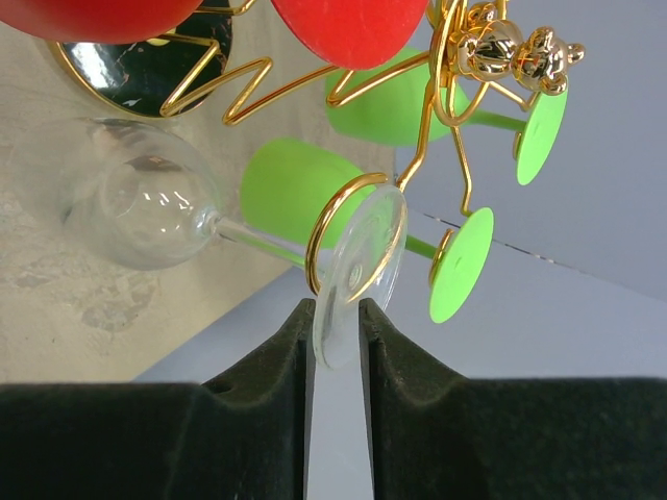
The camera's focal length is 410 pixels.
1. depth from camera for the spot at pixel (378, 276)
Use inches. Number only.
6.6
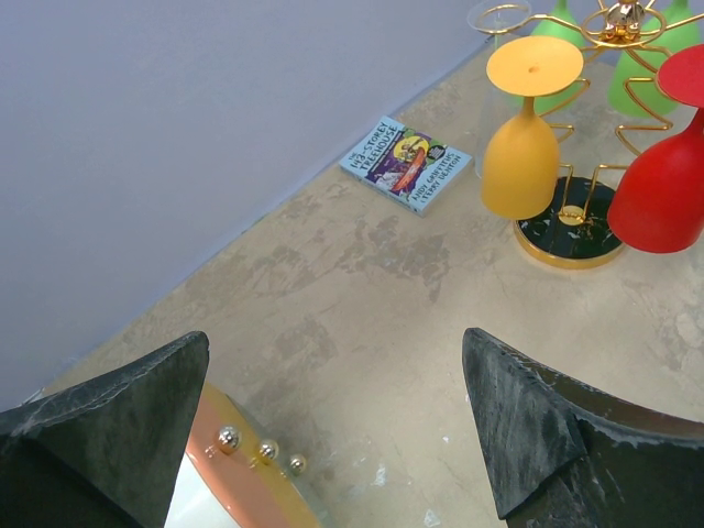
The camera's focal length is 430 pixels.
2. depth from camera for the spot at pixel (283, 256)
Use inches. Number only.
27.8
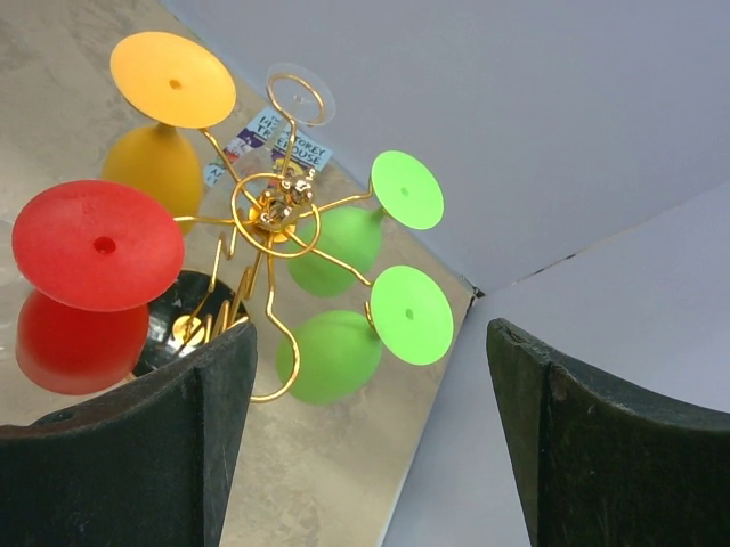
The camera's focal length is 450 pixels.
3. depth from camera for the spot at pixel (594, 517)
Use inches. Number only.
3.1
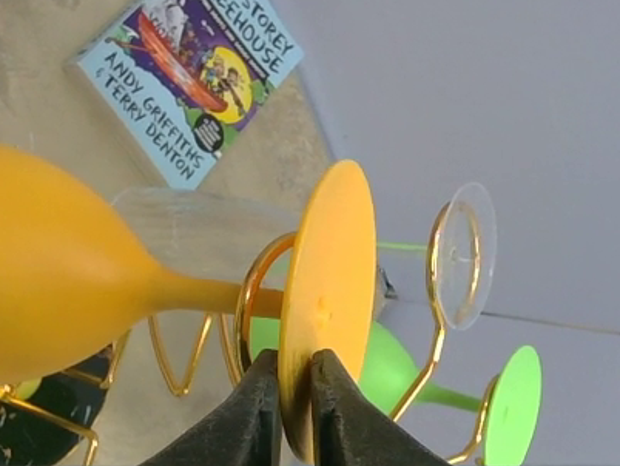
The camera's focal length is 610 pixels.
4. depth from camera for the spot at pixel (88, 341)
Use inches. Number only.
6.8
